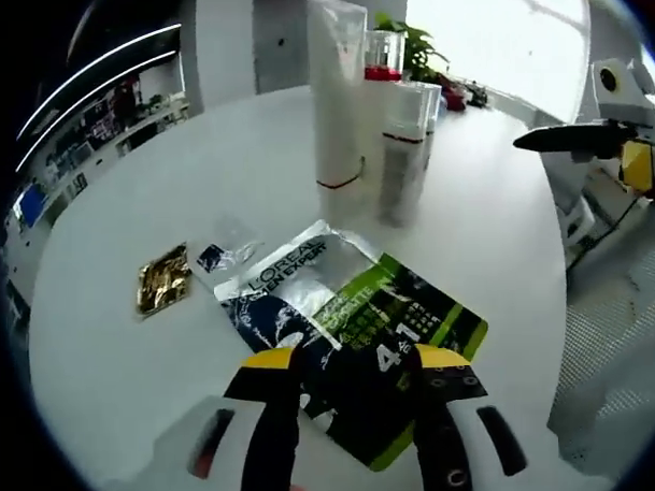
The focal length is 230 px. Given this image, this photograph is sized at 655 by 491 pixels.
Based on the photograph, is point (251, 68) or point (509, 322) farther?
point (251, 68)

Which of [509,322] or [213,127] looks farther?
[213,127]

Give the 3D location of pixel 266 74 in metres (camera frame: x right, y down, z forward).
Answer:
(-0.932, -2.415, 2.471)

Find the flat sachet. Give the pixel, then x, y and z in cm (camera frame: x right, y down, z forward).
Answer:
(354, 326), at (1.6, 4.9, 13.2)

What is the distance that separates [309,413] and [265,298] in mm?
81

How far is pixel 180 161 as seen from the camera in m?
0.361

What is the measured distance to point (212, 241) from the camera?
0.644 feet

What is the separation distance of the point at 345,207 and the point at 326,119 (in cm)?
8.5

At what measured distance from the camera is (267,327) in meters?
0.135

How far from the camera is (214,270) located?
0.565ft

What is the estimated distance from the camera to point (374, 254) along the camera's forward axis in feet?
0.561

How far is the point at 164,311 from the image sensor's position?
0.476 ft

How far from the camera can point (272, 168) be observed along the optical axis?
289mm

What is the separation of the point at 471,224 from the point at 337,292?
0.159 meters

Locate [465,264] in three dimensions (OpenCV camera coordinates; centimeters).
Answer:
(11.4, 1.6, 16.4)

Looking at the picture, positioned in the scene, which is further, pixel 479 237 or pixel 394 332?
pixel 479 237

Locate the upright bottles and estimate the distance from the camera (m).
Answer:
[401,147], 0.143 m

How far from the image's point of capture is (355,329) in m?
0.131

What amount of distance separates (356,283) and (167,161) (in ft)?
1.577
